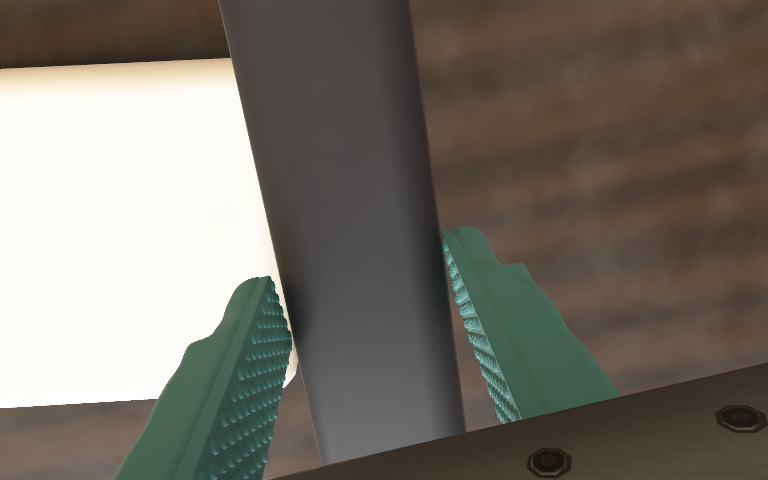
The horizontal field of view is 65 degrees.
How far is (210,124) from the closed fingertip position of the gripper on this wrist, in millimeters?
143

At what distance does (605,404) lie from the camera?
0.236ft

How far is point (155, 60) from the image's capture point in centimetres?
32.3

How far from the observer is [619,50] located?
0.33 m

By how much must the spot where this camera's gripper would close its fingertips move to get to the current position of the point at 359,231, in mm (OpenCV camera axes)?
(-1, -17, -17)

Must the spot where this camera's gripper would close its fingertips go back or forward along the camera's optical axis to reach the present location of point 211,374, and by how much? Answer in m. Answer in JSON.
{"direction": "back", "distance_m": 0.058}

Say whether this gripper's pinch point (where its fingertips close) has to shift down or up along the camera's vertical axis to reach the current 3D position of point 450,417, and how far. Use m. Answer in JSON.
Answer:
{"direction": "down", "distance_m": 0.041}

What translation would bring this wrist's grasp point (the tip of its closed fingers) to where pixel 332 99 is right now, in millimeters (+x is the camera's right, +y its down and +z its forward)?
(-8, -51, -28)

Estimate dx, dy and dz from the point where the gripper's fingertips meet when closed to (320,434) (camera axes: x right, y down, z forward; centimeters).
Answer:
(-1.4, 4.7, 0.7)

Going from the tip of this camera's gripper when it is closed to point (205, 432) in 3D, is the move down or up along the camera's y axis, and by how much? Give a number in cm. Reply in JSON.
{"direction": "down", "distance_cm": 2.0}

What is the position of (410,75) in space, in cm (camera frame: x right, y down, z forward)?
(0.7, -4.3, 16.0)

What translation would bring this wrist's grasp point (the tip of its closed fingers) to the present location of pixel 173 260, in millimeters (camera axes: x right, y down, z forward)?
(-100, -5, 120)

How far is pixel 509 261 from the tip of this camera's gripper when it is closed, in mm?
199

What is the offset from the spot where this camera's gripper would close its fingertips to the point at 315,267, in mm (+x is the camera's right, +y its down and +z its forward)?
(-14, -7, -15)

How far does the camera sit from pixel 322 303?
0.571 feet

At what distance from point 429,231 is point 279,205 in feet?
0.14

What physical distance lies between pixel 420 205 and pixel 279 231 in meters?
0.04

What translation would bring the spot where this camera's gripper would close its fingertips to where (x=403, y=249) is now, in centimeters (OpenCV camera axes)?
(1.1, -1.2, -1.5)

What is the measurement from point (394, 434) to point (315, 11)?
12.4cm

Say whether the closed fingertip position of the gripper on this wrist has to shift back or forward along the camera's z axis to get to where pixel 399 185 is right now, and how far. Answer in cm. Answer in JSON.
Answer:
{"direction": "back", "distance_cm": 2.1}
